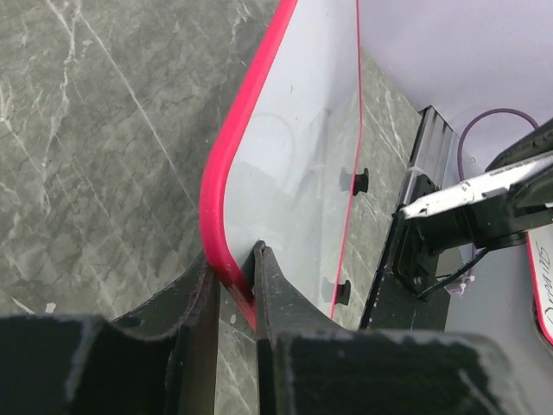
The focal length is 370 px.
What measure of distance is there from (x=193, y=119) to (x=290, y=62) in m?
0.225

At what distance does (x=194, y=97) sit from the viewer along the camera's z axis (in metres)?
0.377

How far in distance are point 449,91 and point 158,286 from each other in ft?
2.037

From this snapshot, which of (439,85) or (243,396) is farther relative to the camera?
(439,85)

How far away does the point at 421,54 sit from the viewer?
2.150ft

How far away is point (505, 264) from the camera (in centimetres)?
67.0

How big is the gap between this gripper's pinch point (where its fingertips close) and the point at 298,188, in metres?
0.051

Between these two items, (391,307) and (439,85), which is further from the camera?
(439,85)

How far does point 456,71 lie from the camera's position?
651mm

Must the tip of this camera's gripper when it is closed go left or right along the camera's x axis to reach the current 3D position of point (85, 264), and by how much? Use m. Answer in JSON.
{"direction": "left", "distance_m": 0.124}

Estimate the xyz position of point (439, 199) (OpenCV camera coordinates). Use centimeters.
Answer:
(6.5, -0.3, 15.3)

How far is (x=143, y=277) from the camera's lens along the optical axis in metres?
0.286

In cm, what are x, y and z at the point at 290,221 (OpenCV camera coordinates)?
(0.7, 0.7, 17.8)

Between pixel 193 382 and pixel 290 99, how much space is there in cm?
12.2

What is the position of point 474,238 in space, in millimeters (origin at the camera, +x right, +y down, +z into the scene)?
(236, 37, 456)

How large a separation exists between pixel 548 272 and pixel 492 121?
32.1 centimetres

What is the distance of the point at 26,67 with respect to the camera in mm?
283

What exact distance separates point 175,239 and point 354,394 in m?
0.296

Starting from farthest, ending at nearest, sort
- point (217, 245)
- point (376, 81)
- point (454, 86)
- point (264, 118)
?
point (454, 86)
point (376, 81)
point (264, 118)
point (217, 245)

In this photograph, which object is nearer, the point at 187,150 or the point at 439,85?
the point at 187,150

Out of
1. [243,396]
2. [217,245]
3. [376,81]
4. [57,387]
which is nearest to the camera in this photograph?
[57,387]

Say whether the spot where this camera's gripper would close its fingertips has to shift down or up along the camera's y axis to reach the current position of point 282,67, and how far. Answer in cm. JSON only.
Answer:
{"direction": "up", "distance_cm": 7.6}

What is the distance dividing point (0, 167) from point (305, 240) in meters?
0.219

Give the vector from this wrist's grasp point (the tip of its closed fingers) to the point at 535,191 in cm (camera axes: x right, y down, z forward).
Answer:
(11.8, -2.5, 0.6)

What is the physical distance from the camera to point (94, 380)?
38 mm

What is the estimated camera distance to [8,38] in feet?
0.924

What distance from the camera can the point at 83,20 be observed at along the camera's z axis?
32.8 cm
